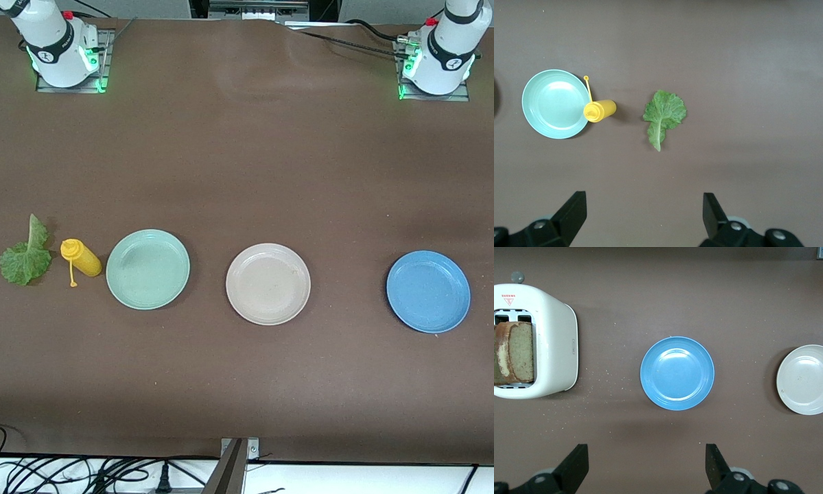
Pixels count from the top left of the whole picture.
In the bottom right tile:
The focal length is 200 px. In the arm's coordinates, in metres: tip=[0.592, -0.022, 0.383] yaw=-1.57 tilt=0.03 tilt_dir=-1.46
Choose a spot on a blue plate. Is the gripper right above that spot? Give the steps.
Blue plate: pixel (676, 373)
Where the gripper would land: (651, 384)
Error right in the image: about 0.069 m
Error up in the image: about 0.026 m
Image right, in the arm's axes = (cos(yaw), sin(yaw)) = (cos(-1.57), sin(-1.57)) = (0.001, -1.000)
Image up, in the arm's axes = (-sin(yaw), cos(yaw)) = (1.000, 0.001)
Move = error right * image right + error up * image up = 0.069 * (0.001, -1.000) + 0.026 * (1.000, 0.001) = (0.026, -0.069) m
Goal = tip + move = (0.592, -0.022) + (0.026, -0.069) = (0.618, -0.091) m
Length of the move = sqrt(0.026^2 + (-0.069)^2) = 0.074 m
Lined up (within 0.02 m)? 0.074 >= 0.02, so no
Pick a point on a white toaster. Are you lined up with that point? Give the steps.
White toaster: pixel (552, 350)
Where the gripper would land: (651, 384)
Error right in the image: about -0.194 m
Error up in the image: about 0.090 m
Image right, in the arm's axes = (cos(yaw), sin(yaw)) = (cos(-1.57), sin(-1.57)) = (0.001, -1.000)
Image up, in the arm's axes = (-sin(yaw), cos(yaw)) = (1.000, 0.001)
Move = error right * image right + error up * image up = -0.194 * (0.001, -1.000) + 0.090 * (1.000, 0.001) = (0.090, 0.194) m
Goal = tip + move = (0.592, -0.022) + (0.090, 0.194) = (0.682, 0.172) m
Length of the move = sqrt(0.090^2 + 0.194^2) = 0.214 m
Lined up (within 0.02 m)? 0.214 >= 0.02, so no
